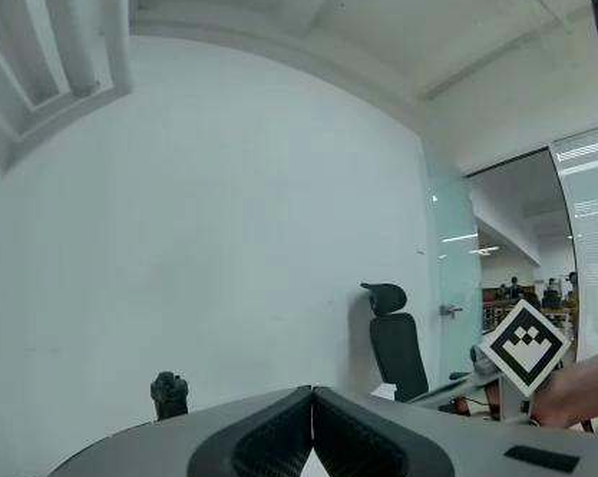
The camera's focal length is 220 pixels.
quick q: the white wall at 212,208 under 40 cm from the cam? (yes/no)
no
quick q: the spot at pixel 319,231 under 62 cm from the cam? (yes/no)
no
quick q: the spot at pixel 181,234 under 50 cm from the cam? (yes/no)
no
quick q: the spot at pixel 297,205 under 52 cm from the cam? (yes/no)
no
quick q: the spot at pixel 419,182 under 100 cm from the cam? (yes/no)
no
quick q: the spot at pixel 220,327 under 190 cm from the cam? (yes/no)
yes
